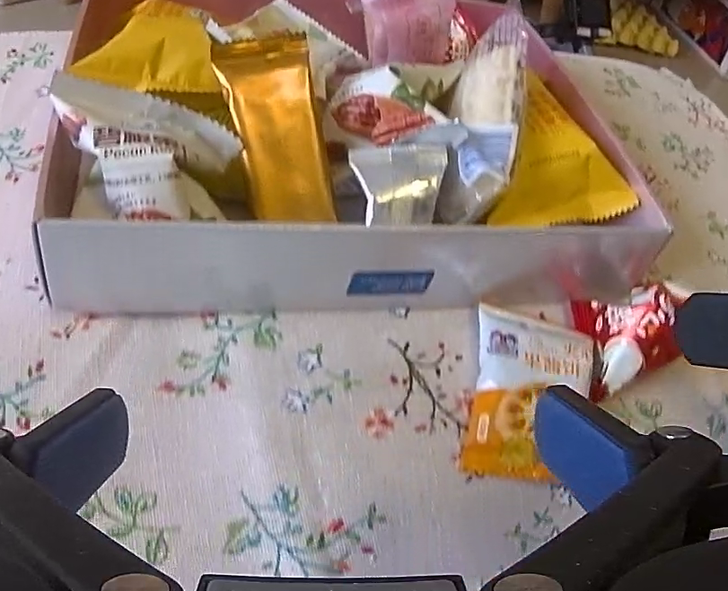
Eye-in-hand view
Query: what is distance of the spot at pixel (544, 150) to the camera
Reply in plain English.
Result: From where the picture was taken, the spot at pixel (544, 150) is about 28.3 centimeters away.
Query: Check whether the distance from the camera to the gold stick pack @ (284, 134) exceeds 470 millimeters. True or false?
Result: false
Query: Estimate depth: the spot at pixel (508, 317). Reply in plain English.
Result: The camera is separated from the spot at pixel (508, 317) by 26.5 centimeters.
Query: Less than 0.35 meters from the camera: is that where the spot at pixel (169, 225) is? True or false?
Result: true
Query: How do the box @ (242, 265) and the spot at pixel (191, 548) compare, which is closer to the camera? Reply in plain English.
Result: For the box @ (242, 265) versus the spot at pixel (191, 548), closer to the camera is the spot at pixel (191, 548).
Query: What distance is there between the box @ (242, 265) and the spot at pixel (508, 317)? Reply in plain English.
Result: The distance from the box @ (242, 265) to the spot at pixel (508, 317) is 10.8 centimeters.
